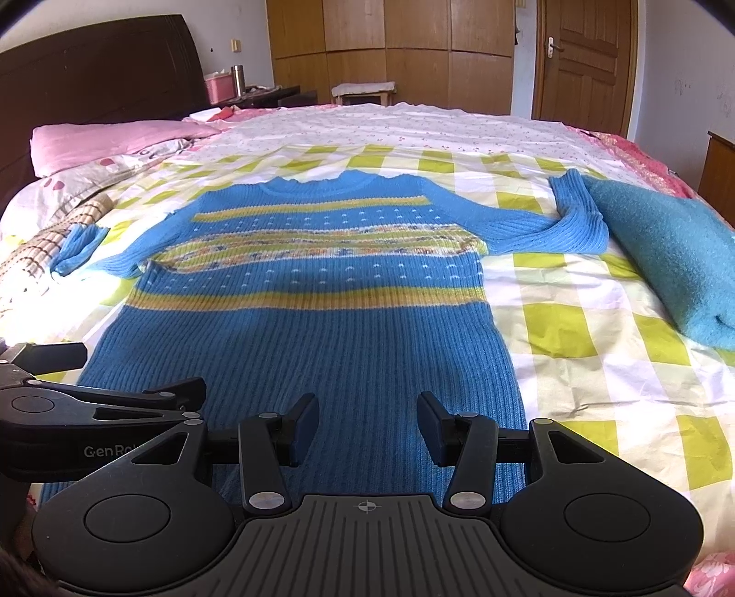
How far away does the sweater at <312, 330> sit from the point where this was shot? Roughly is fine. Write 'null' for anything that's not in the picture.
245 millimeters
sheet visible? (Y/N)
Y
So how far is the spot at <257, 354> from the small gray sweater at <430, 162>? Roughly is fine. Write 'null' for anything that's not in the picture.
null
